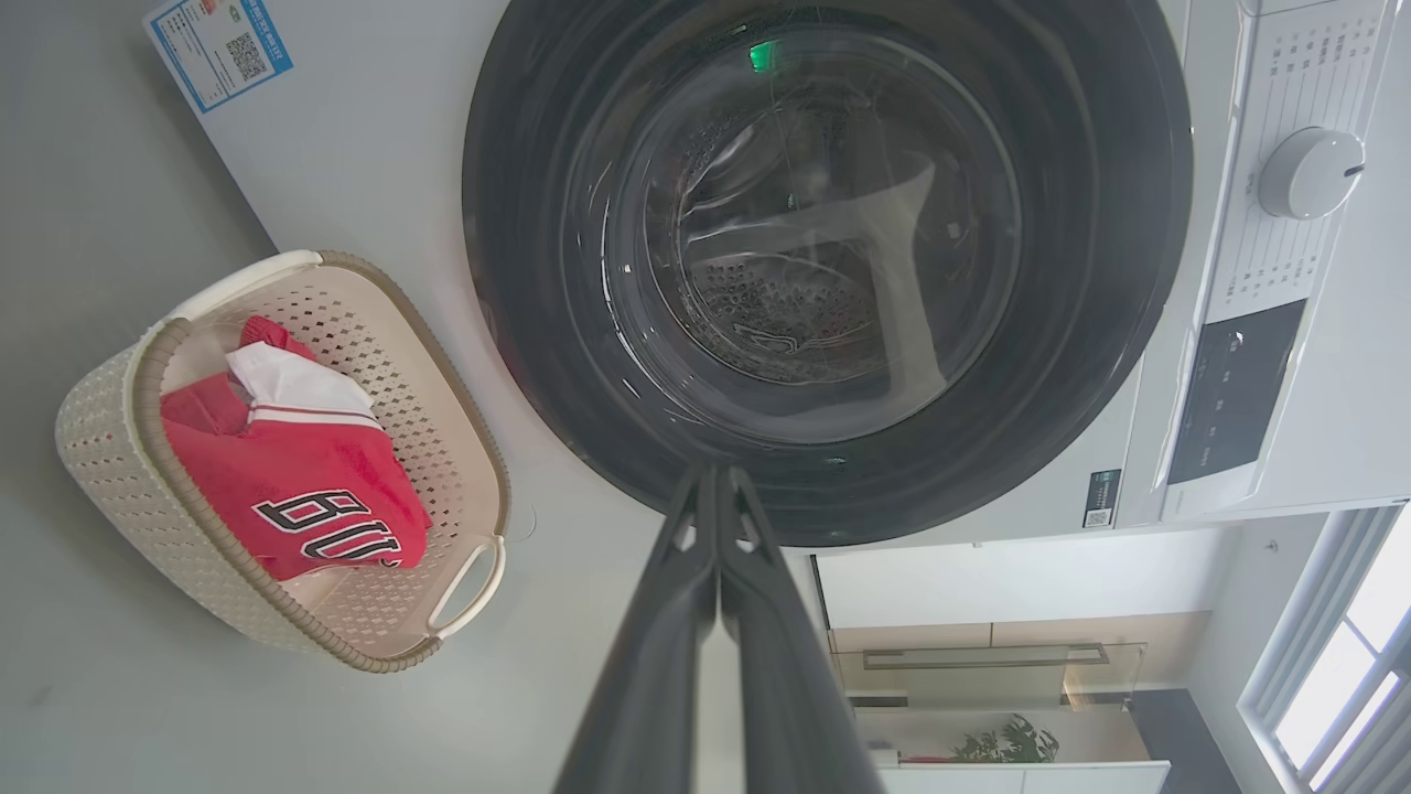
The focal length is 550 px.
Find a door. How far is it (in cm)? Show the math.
Position in the image: (529, 222)
Endpoints: (472, 274), (1175, 274)
Apparent span = 1175 - 472 = 703 px
Real span ≈ 44.1 cm
Depth = focal length × real span / apparent span = 550 × 44.1 / 703 = 34.5 cm
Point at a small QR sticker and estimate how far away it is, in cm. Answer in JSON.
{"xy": [1101, 499], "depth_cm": 41.7}
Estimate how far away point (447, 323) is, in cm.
43.8
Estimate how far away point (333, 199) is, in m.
0.39
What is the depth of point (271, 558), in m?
0.31
